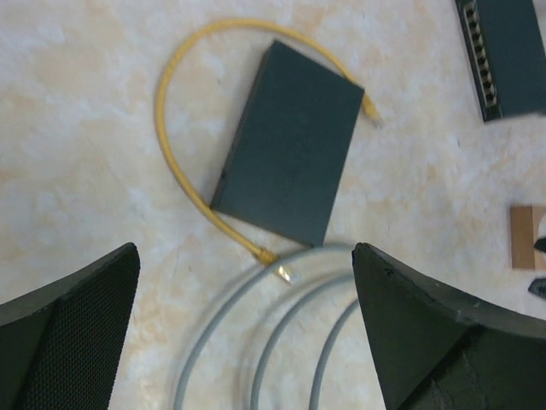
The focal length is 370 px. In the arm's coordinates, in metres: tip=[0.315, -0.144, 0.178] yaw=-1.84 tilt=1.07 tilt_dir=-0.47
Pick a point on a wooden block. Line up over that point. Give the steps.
Wooden block: pixel (525, 213)
Where the gripper would land: (179, 259)
Gap right in the image ≈ 0.394 m
Gap up in the image ≈ 0.055 m
Image right, in the arm's axes = (cos(yaw), sin(yaw)) = (cos(-1.84), sin(-1.84)) = (-0.266, -0.964)
Image up, in the arm's axes = (-sin(yaw), cos(yaw)) = (0.964, -0.266)
Move = gap right × image right + gap up × image up = 0.394 × (-0.266, -0.964) + 0.055 × (0.964, -0.266) = (-0.052, -0.394) m
Goal = tip + move = (0.315, -0.144) + (-0.052, -0.394) = (0.263, -0.538) m
Distance to move = √((-0.052)² + (-0.394)²) = 0.397 m
Lined up to begin with (within 0.02 m)? 0.397 ≥ 0.02, so no
